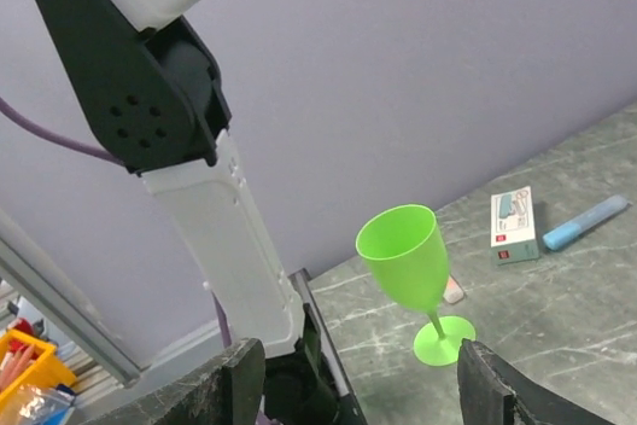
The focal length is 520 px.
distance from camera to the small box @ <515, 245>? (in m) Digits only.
0.65
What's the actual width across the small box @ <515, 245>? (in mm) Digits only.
52
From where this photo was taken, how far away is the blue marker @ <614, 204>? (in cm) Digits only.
66
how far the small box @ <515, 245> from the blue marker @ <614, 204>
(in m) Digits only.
0.14
